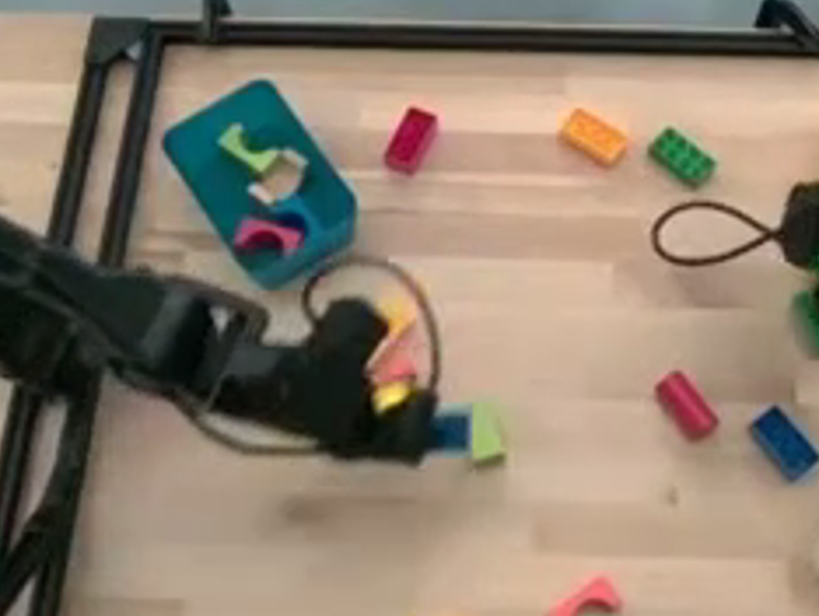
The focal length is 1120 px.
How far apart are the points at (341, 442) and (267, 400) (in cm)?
12.3
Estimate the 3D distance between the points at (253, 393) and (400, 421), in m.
0.112
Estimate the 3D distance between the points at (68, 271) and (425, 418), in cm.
25.7
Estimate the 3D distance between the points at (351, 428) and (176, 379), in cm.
14.6
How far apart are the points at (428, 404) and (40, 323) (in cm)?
34.9
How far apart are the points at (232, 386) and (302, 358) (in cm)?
6.0
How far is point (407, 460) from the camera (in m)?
0.778
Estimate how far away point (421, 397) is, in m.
0.788
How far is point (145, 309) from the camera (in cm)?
72.7
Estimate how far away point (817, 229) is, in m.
0.799
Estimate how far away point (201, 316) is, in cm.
74.3
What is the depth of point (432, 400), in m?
0.792
